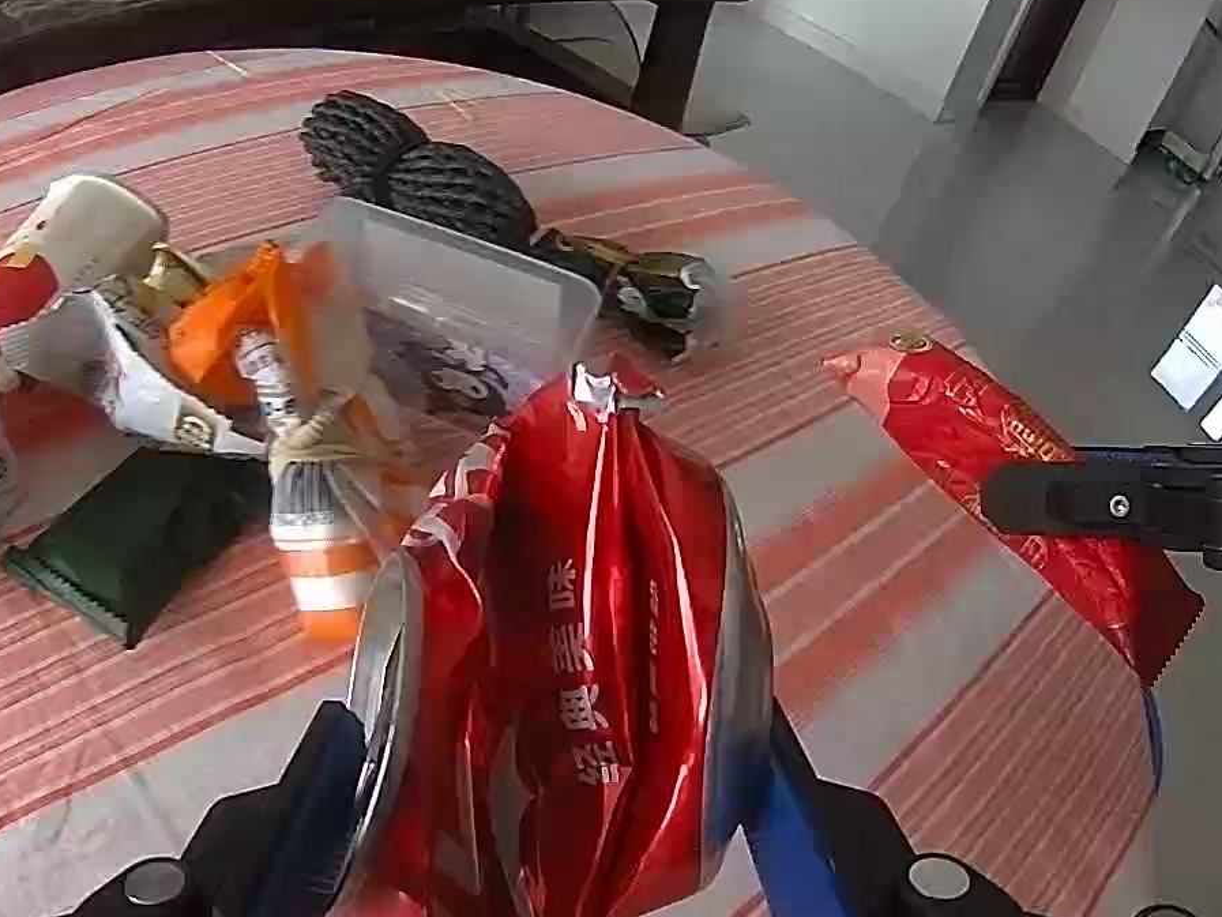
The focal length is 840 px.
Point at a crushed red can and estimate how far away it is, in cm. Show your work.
Location: (563, 664)
Endpoints: (387, 561), (729, 835)
Size in pixels = sqrt((729 - 387)**2 + (835 - 561)**2) = 438 px
Physical size ~ 5.8 cm
Depth = focal length * physical size / size in pixels = 840 * 5.8 / 438 = 11.1 cm
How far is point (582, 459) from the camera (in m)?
0.114
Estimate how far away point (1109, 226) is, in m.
2.016
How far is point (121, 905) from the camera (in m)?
0.067
